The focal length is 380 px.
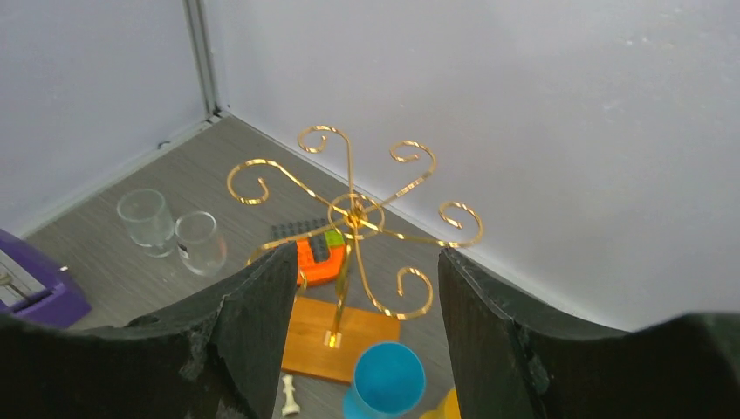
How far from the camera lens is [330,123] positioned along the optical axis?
2.601 ft

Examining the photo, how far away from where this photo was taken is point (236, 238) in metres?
0.716

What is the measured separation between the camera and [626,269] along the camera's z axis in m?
0.632

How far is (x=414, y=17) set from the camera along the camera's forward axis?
56.5 centimetres

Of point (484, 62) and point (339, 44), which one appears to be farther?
point (339, 44)

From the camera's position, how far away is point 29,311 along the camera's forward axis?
1.686ft

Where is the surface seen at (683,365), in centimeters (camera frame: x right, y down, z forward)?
(3.0, 1.5, 3.5)

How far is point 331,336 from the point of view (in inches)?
23.79

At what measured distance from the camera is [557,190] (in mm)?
615

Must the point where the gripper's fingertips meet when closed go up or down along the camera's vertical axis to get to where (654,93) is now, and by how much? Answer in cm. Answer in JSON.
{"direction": "up", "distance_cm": 16.2}

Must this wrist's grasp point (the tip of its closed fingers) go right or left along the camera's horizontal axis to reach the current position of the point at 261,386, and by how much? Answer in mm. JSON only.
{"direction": "left", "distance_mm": 28}

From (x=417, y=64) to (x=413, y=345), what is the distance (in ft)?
1.532

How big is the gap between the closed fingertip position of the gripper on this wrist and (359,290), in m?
0.554

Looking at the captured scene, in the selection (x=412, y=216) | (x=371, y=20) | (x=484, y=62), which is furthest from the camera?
(x=412, y=216)

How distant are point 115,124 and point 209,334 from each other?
87.8 centimetres

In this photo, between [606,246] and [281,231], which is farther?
[281,231]

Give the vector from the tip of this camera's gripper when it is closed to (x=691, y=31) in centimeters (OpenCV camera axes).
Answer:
(35.5, -21.4, 26.2)

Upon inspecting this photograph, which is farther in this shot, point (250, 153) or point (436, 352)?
point (250, 153)

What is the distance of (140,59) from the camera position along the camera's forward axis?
743 mm

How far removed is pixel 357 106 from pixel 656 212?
52.2 cm

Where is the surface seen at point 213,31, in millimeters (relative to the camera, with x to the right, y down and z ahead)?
(-344, -387, 810)

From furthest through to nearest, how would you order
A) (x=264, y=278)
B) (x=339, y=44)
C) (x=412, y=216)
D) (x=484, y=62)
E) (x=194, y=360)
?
1. (x=412, y=216)
2. (x=339, y=44)
3. (x=484, y=62)
4. (x=264, y=278)
5. (x=194, y=360)

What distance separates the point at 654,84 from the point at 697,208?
193mm

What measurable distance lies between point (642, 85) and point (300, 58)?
0.561m

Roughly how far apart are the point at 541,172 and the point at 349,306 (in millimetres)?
394

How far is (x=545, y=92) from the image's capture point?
1.744 feet

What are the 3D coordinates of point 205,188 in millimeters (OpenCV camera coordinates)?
(-345, -45, 777)
